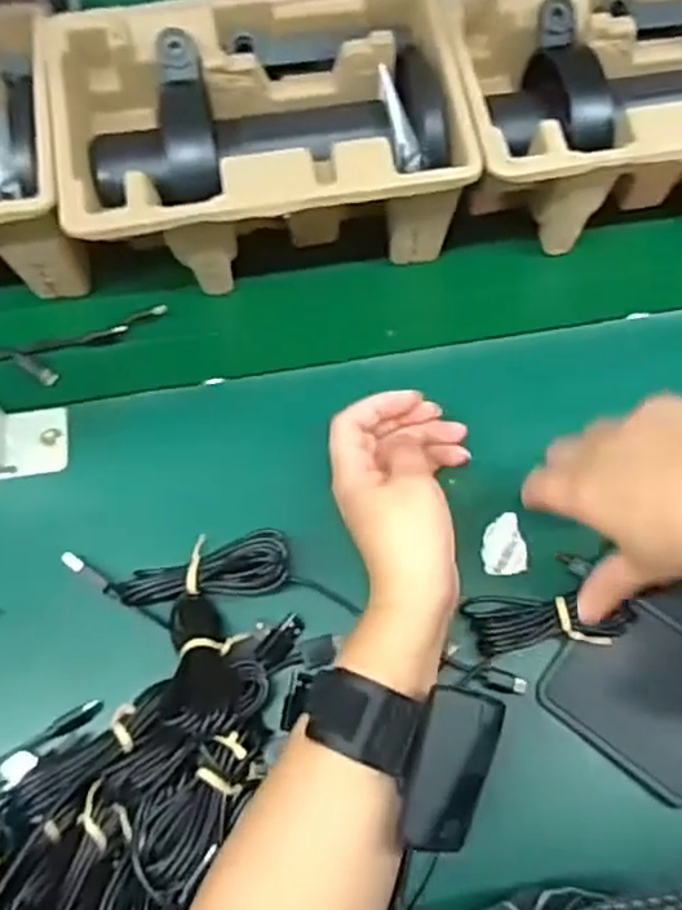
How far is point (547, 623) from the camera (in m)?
0.428
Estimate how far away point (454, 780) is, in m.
0.347
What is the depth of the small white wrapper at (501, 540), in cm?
46.2
